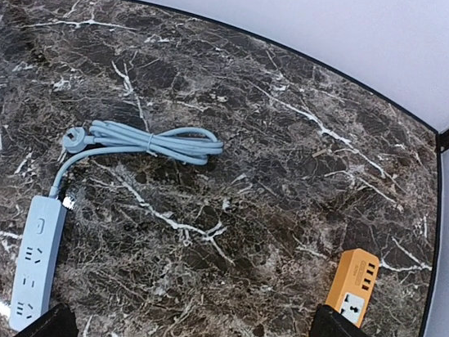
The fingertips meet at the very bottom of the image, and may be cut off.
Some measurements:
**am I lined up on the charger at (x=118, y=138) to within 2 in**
No

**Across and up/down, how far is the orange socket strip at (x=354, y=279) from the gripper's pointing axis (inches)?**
Right: 8.1 in, then down: 6.2 in

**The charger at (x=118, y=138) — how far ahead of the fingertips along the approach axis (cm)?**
27.3 cm

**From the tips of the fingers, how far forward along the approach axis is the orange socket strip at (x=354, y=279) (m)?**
0.161 m

